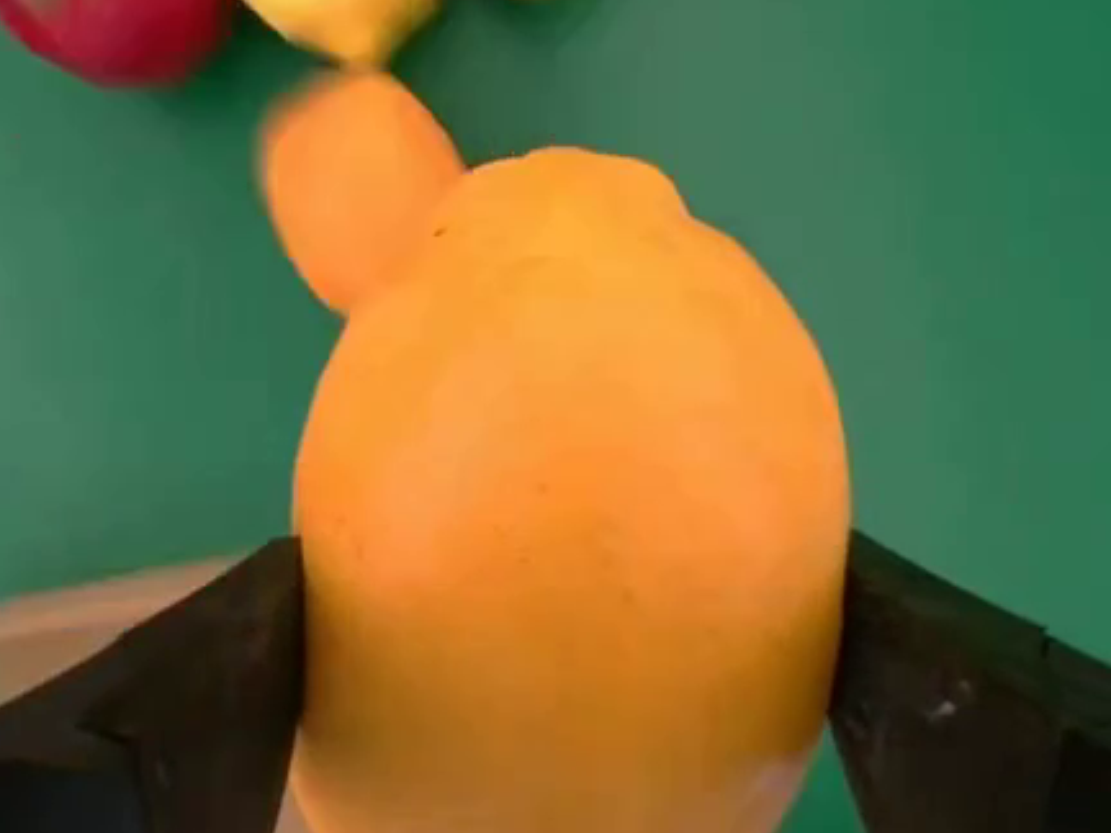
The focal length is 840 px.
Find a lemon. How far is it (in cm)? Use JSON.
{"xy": [569, 507], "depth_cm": 8.2}
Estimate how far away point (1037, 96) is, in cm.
25.1
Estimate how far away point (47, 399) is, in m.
0.325
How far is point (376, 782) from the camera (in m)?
0.089
